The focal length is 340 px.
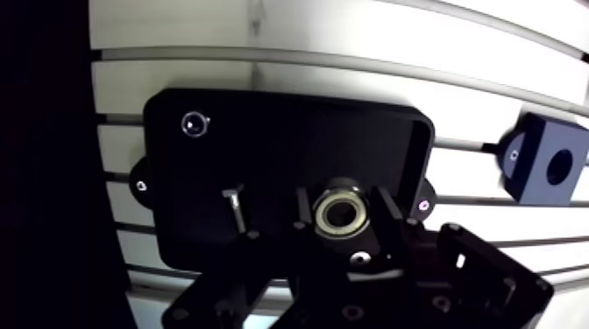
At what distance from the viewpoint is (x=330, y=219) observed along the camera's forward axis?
0.620 ft

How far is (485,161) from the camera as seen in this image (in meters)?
0.244

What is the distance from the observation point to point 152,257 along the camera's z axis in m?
0.288

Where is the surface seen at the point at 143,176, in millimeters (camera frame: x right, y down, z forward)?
(-105, 6, 240)

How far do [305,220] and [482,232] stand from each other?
0.229 m

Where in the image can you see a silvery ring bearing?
[342,214]

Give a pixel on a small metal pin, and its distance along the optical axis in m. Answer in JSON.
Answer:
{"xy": [235, 206], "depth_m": 0.244}

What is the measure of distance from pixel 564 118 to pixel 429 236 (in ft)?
0.759

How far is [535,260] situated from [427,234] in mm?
294

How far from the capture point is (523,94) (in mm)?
223

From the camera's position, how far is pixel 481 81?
222 millimetres

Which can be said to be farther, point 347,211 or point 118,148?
point 118,148

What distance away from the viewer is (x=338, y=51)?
0.689 ft

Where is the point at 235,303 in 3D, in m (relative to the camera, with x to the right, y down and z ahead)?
(-0.015, 0.045, 0.105)

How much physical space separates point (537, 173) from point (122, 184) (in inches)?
13.63

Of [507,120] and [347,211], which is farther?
[507,120]

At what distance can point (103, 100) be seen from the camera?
22.4 cm

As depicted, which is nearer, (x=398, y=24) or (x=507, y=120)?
(x=398, y=24)

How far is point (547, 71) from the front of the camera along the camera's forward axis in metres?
0.207
